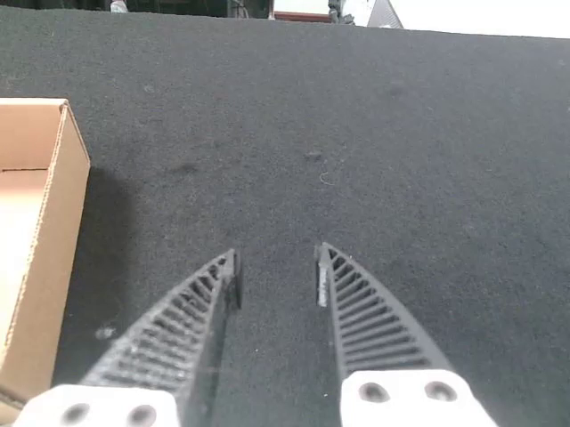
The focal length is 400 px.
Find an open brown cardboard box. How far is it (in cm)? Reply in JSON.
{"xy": [44, 285], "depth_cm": 17.2}
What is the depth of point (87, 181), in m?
0.246
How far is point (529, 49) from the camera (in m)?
0.376
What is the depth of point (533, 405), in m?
0.190
